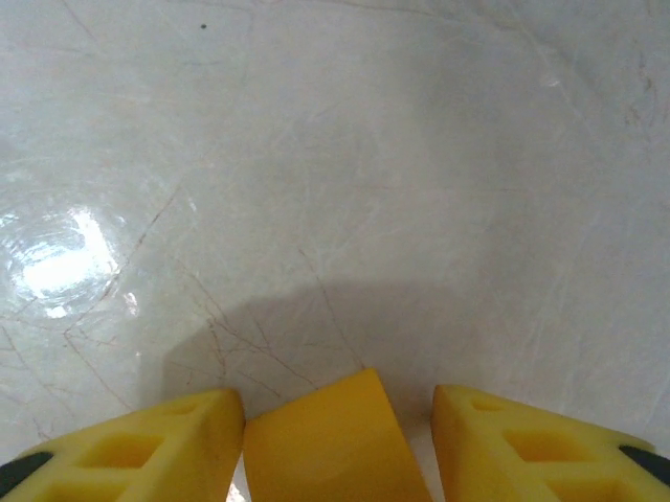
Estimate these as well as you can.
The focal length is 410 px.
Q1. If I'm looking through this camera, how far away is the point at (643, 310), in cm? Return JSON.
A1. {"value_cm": 9.3}

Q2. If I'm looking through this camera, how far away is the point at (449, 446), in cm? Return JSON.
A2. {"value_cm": 8.1}

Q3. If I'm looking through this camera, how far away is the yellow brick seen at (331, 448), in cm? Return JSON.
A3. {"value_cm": 7.9}

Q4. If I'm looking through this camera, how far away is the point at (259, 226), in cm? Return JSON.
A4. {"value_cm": 8.4}

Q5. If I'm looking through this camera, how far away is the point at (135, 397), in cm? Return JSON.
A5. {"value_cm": 8.8}

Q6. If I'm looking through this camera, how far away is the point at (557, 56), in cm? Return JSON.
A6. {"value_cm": 8.2}

